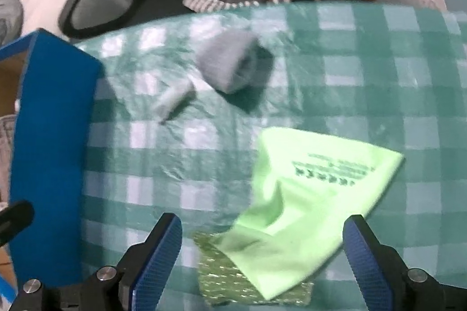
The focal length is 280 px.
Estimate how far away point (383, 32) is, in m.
0.240
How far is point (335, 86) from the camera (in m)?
0.244
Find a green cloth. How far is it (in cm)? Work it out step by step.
Position in the image: (304, 209)
Edge pixels: (251, 285), (338, 136)
Span in the image = √((338 − 251)² + (285 − 136)²) = 173 px
True span ≈ 15.1 cm
Distance from the camera = focal length × true span ÷ span in the image = 280 × 15.1 ÷ 173 = 24.4 cm
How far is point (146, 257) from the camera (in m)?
0.083
